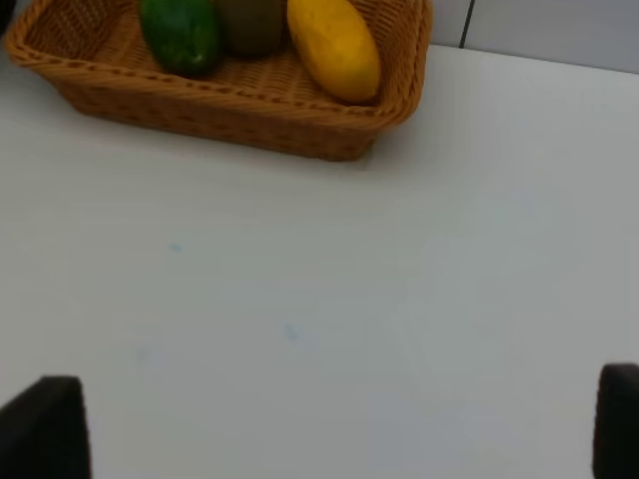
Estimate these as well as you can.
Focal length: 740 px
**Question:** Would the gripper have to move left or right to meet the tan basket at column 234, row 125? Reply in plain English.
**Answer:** To line up with the tan basket at column 234, row 125, the gripper must shift left.

